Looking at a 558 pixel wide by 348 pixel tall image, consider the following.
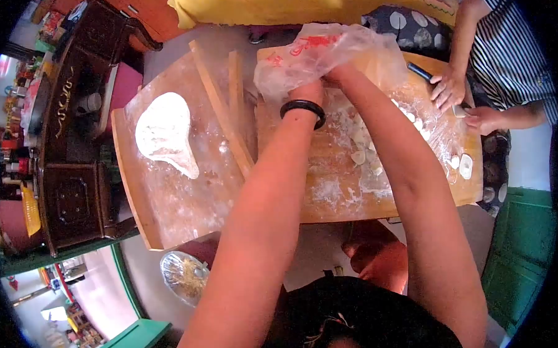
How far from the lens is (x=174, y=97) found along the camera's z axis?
0.930 ft

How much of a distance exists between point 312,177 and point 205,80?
0.30 m

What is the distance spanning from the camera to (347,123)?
396 mm

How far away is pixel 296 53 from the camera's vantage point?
28.8cm

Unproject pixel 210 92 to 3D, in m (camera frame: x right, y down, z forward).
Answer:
(-0.121, -0.144, 0.303)

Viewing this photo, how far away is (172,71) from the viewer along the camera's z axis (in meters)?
0.35

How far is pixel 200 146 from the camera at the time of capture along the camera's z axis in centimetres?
34.8

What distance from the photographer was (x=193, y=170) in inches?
12.23

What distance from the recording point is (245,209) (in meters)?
0.20

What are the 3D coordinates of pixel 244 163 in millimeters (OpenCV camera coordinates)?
(-54, -16, 297)

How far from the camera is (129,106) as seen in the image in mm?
367

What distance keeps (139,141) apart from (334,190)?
1.351ft

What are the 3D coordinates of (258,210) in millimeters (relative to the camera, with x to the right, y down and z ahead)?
(-21, 38, 198)

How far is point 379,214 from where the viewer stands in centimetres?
39.2

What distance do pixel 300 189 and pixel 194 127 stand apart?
25.1cm
